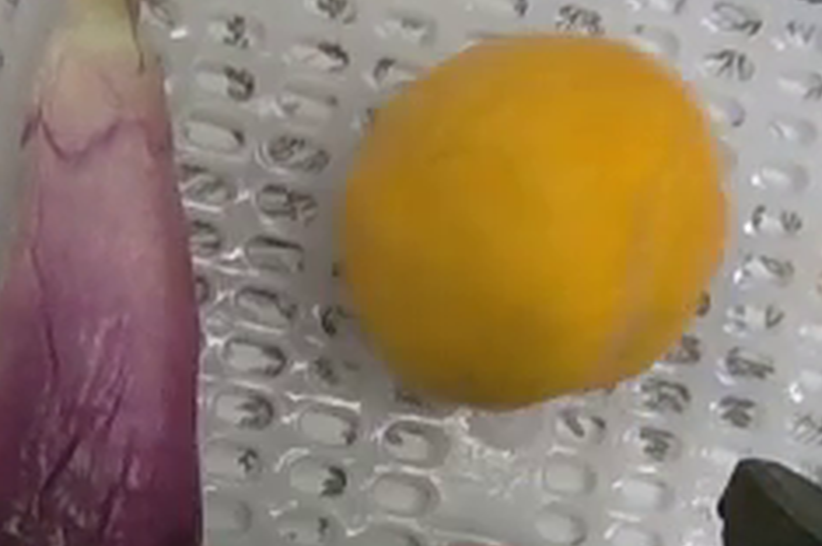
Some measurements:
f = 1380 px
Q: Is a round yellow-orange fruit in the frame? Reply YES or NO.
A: YES
